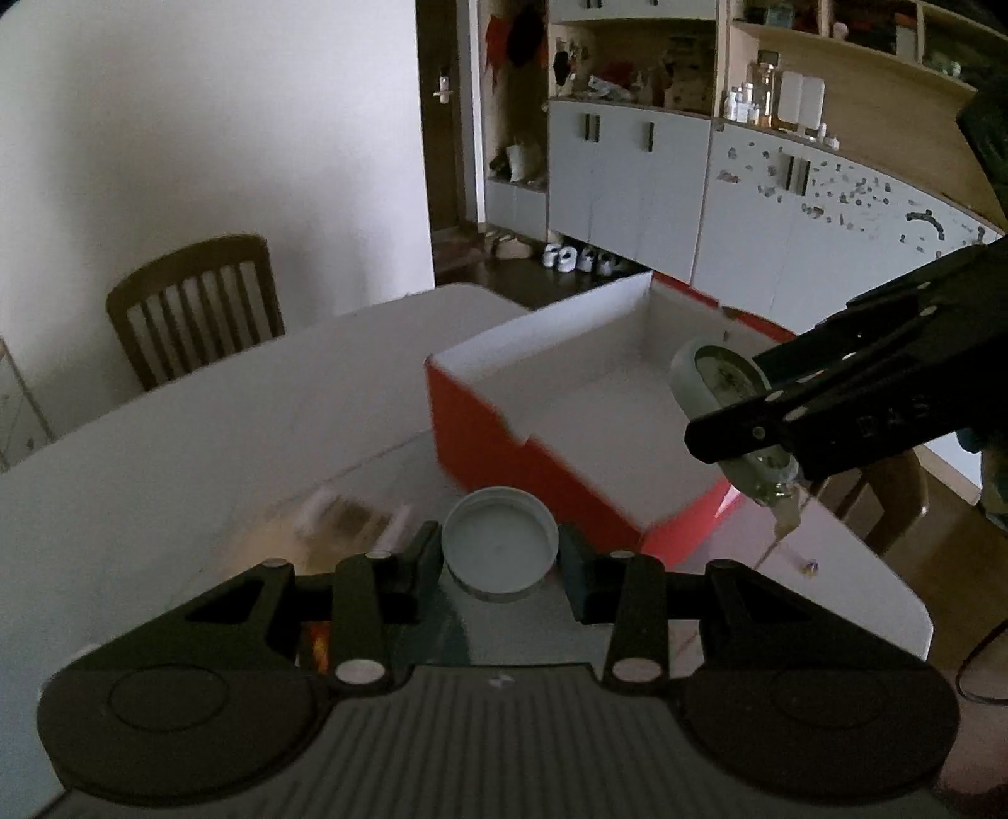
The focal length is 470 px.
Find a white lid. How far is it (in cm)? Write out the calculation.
Pixel: (499, 552)
Edges: (463, 587), (535, 498)
Apparent size = √((535 - 463)² + (587 - 498)²) = 114 px
Physical size ≈ 3.3 cm
Depth = focal length × physical size / apparent size = 470 × 3.3 / 114 = 13.6 cm
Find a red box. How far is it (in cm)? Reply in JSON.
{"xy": [504, 435], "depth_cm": 29.6}
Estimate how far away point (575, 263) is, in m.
2.58
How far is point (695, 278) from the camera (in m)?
1.99
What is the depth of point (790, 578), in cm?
30.9
